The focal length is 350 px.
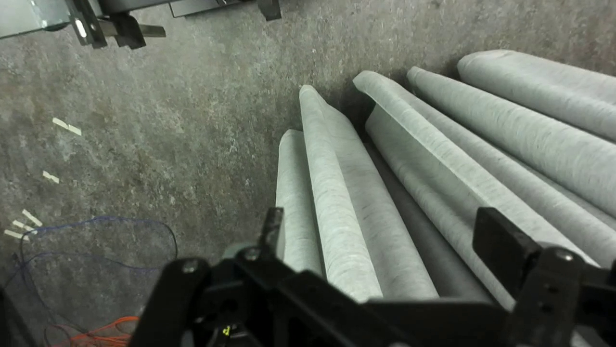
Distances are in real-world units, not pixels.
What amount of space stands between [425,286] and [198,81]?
4.177 ft

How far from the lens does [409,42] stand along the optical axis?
4.637 ft

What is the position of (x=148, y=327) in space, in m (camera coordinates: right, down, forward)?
(-0.038, 0.037, 0.085)

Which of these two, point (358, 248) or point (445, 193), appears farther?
point (445, 193)

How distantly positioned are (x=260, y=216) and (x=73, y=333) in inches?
50.70

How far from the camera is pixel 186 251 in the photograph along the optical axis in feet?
5.813

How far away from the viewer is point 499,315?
91mm

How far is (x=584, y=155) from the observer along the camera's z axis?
57.1cm

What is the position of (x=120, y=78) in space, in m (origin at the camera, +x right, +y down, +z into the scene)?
(-0.782, -0.395, 1.466)

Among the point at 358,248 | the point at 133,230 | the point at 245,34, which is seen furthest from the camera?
the point at 133,230

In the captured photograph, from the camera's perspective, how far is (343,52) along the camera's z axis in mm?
1424

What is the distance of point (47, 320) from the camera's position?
1928 mm

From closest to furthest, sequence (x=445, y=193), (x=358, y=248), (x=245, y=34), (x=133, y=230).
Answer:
1. (x=358, y=248)
2. (x=445, y=193)
3. (x=245, y=34)
4. (x=133, y=230)

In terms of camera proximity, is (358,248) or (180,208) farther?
(180,208)

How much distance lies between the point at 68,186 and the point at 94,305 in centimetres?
68.7

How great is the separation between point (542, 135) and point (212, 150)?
4.141 ft

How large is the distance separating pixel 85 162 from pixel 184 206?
474mm

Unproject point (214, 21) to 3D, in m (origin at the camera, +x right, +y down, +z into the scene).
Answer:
(-0.366, -0.596, 1.380)

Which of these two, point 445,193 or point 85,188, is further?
point 85,188

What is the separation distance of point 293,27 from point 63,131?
43.15 inches

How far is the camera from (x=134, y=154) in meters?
1.591

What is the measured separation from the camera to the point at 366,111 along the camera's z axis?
152.4 centimetres

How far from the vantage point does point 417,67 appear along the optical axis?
4.376 ft
